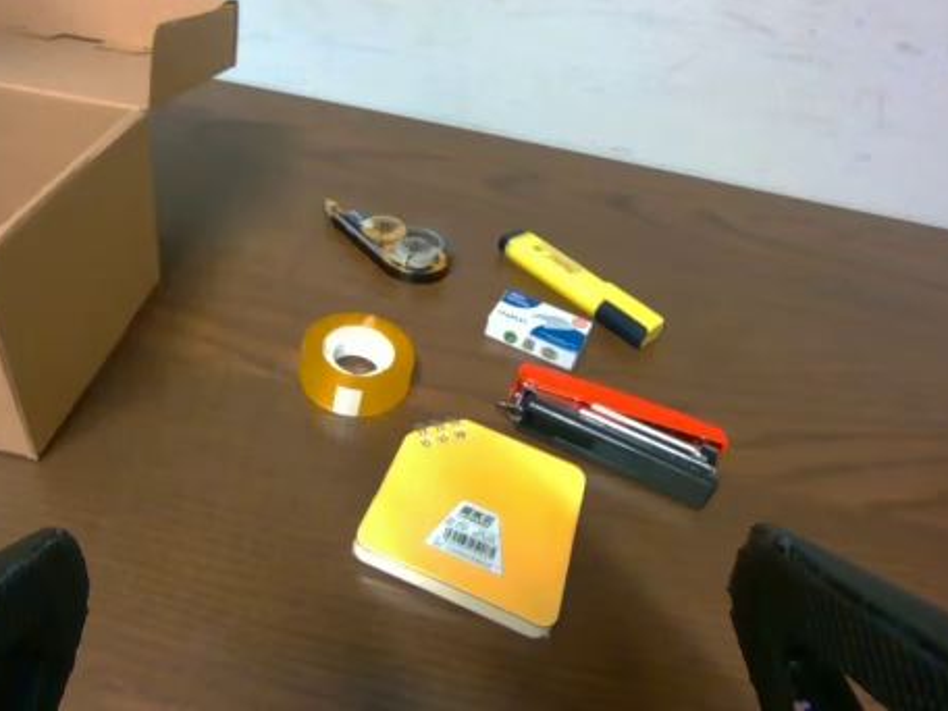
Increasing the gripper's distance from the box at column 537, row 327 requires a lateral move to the left.
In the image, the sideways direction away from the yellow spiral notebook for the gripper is left.
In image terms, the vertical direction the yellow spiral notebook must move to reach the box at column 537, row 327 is up.
